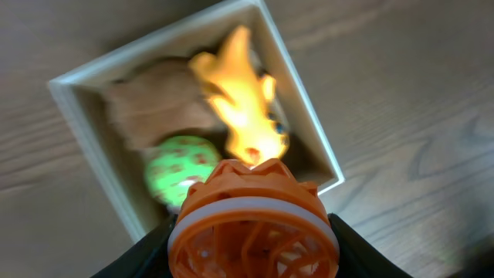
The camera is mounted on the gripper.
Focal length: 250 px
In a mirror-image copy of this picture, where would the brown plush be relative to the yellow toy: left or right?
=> Right.
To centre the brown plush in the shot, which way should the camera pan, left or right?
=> Left.
